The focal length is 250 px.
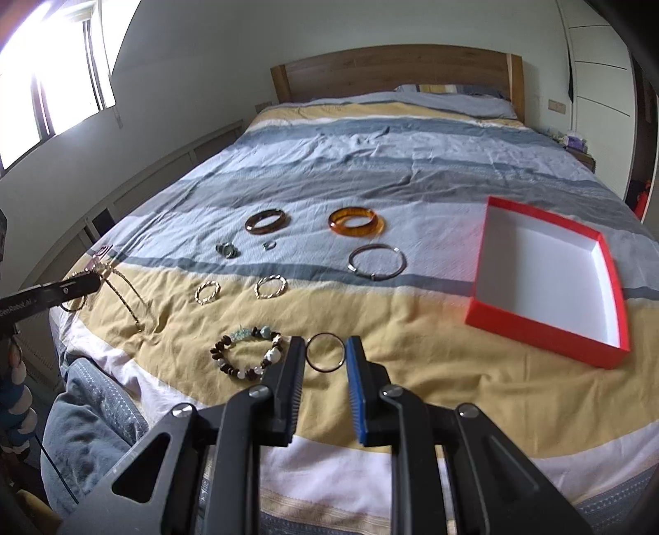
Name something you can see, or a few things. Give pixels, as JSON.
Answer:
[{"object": "brown bangle", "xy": [267, 219]}, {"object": "red box", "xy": [547, 271]}, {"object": "gold chain", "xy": [123, 298]}, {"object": "thin dark ring bangle", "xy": [325, 352]}, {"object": "stone bead bracelet", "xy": [246, 350]}, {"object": "silver bangle", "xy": [377, 261]}]

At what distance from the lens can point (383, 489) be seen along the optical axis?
128 mm

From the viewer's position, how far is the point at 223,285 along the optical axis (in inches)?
12.79

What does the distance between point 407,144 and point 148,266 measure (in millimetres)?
759

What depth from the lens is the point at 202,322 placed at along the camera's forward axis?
0.901ft

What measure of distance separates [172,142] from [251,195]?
1384 millimetres

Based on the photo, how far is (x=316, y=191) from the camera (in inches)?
18.99

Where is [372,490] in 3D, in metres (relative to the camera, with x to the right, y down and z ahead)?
(0.033, 0.150, 0.129)

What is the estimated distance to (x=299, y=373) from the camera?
0.092m

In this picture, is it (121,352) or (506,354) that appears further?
(121,352)

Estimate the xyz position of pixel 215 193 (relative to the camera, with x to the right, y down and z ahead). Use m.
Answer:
(-0.300, -0.228, 0.615)

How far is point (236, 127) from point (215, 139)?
0.290 meters

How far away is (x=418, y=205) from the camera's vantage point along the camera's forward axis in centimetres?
38.8

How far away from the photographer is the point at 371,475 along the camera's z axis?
5.51 inches

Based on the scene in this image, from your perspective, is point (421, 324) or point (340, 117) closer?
point (421, 324)

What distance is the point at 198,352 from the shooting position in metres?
0.236

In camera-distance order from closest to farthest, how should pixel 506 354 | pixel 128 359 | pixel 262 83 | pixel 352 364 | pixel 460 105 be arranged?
pixel 352 364, pixel 506 354, pixel 128 359, pixel 460 105, pixel 262 83

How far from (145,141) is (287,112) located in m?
0.928
